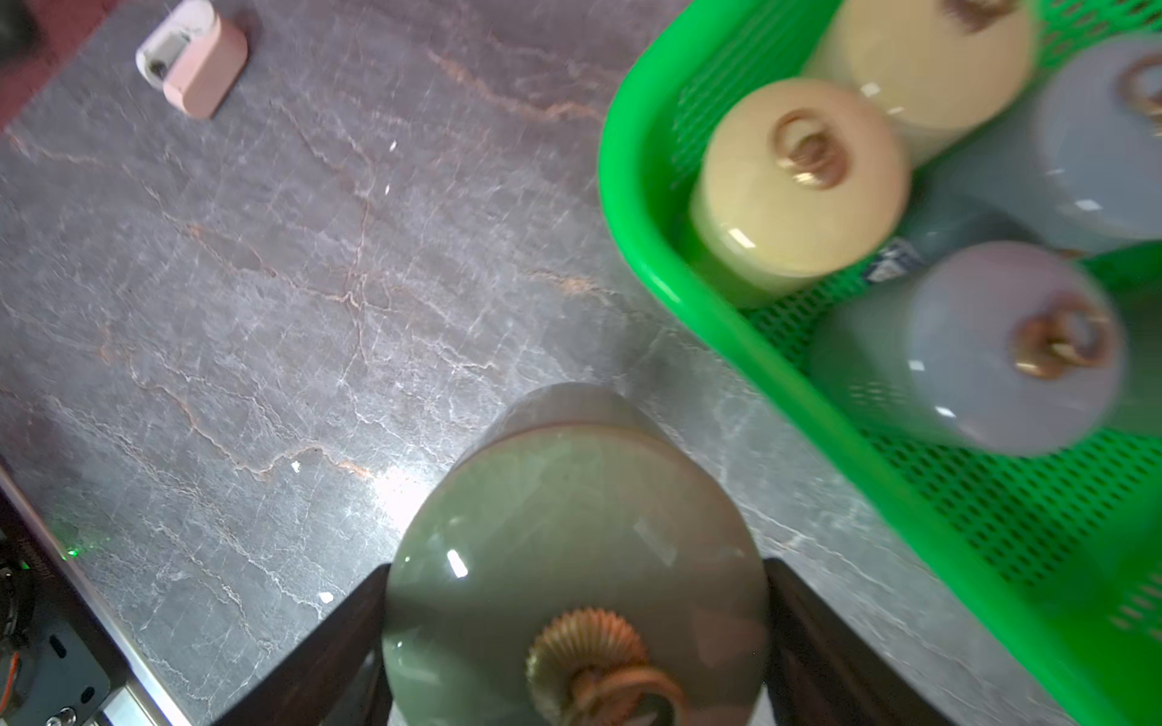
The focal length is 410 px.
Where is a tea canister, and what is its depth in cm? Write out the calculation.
Pixel: (566, 497)
Opposite edges: (396, 554), (759, 554)
Span in pixels = 759 - 396 = 363 px
Real span ≈ 7.3 cm
Depth = focal length · real span / span in pixels = 410 · 7.3 / 363 = 8.2 cm
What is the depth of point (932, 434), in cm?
17.4
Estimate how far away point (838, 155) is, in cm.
15.7
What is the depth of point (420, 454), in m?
0.26
